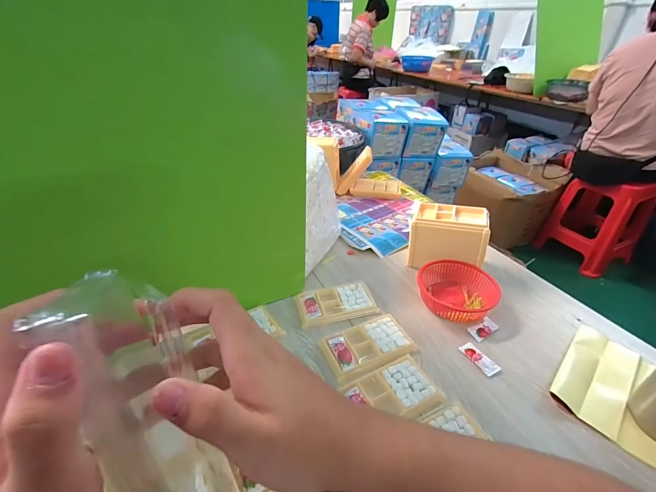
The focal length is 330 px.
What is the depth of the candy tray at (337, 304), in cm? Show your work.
Opposite edges: (298, 312), (372, 296)
Actual size ≈ 13.4 cm
Size in pixels = √((372 - 298)² + (312 - 296)²) = 76 px
Depth = focal length × actual size / size in pixels = 330 × 13.4 / 76 = 58.2 cm
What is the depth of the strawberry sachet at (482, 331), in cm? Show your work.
Opposite edges: (472, 337), (493, 321)
Actual size ≈ 4.2 cm
Size in pixels = √((493 - 472)² + (337 - 321)²) = 26 px
Depth = focal length × actual size / size in pixels = 330 × 4.2 / 26 = 53.3 cm
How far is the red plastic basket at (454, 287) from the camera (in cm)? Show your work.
Opposite edges: (419, 290), (501, 290)
Actual size ≈ 14.6 cm
Size in pixels = 501 - 419 = 82 px
Depth = focal length × actual size / size in pixels = 330 × 14.6 / 82 = 58.8 cm
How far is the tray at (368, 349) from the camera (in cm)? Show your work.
Opposite edges: (328, 365), (404, 329)
Actual size ≈ 12.8 cm
Size in pixels = √((404 - 328)² + (365 - 329)²) = 84 px
Depth = focal length × actual size / size in pixels = 330 × 12.8 / 84 = 50.3 cm
